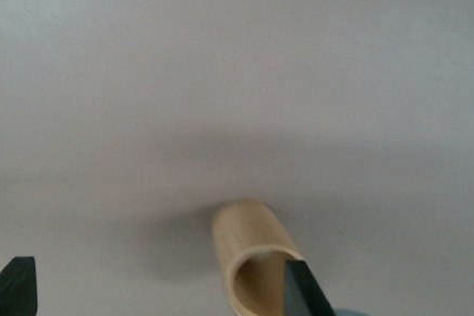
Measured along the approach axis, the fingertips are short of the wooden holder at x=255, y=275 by 282 millimetres.
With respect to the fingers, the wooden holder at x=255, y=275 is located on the right.
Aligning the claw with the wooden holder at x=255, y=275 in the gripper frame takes 83 millimetres to the right and 149 millimetres down.
